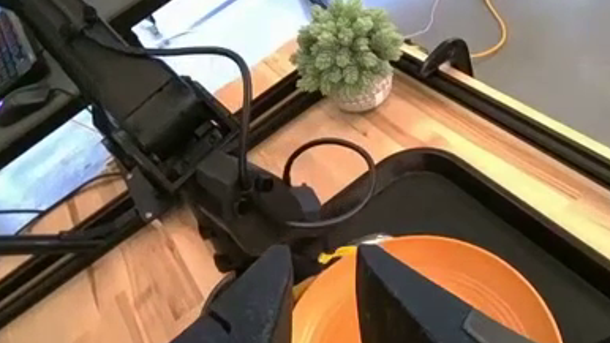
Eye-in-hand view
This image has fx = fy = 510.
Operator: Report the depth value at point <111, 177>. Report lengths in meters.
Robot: Approx. 0.83 m.
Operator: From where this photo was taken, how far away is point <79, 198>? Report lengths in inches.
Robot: Approx. 33 in.
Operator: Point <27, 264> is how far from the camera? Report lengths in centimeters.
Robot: Approx. 73 cm.
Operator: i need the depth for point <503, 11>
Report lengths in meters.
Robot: Approx. 2.16 m.
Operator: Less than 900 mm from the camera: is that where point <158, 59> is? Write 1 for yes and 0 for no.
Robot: 1
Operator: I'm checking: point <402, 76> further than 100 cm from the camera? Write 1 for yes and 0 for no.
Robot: 0
